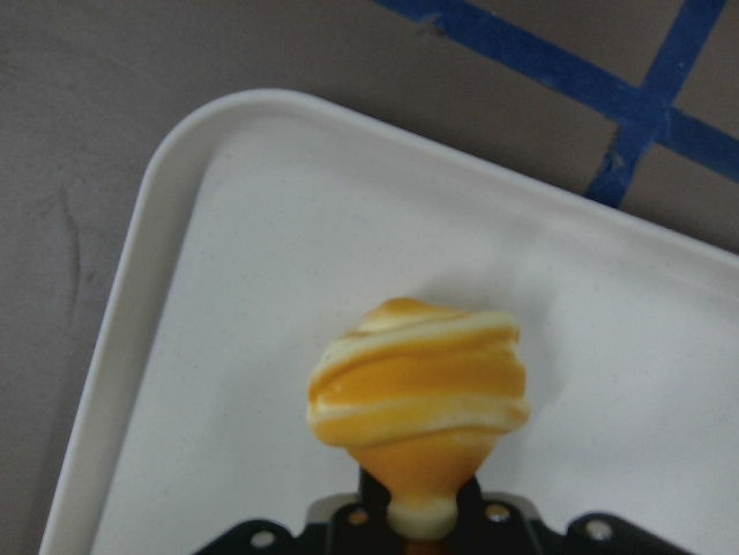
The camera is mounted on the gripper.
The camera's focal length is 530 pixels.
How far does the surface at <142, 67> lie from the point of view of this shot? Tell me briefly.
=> 142mm, roughly.
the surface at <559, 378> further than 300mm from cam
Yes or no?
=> No.
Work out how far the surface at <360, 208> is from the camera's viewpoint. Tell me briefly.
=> 145mm.
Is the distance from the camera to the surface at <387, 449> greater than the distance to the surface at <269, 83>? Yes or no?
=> No.
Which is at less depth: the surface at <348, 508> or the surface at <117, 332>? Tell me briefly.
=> That's the surface at <348, 508>.
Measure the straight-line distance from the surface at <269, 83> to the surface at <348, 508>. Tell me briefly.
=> roughly 107mm
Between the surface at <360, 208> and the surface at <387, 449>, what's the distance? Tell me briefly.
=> 63mm
